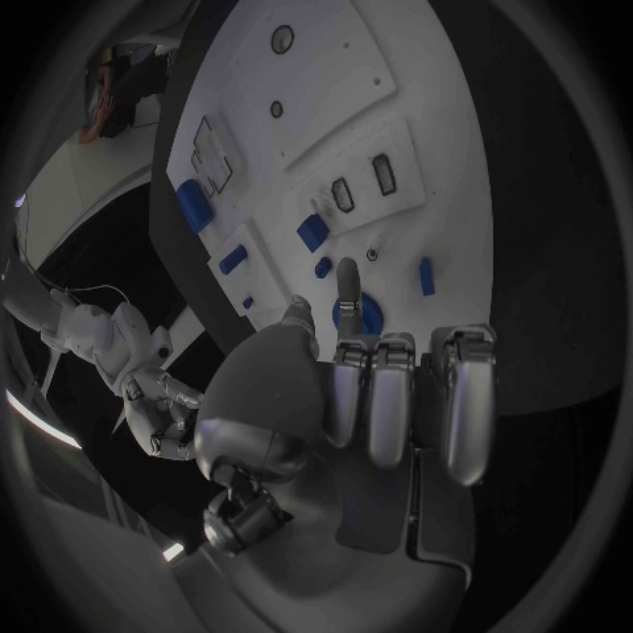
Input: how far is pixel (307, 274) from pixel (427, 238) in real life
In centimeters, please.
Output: roughly 12.9 cm
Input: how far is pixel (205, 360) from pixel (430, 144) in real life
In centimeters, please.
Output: roughly 149.0 cm
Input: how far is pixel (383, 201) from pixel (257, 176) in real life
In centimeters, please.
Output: roughly 12.4 cm
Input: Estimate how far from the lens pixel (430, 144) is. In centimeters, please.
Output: Approximately 8.4 cm.
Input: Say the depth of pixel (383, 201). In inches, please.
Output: 4.6 in, roughly.
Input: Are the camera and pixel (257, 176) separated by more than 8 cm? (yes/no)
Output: Yes.
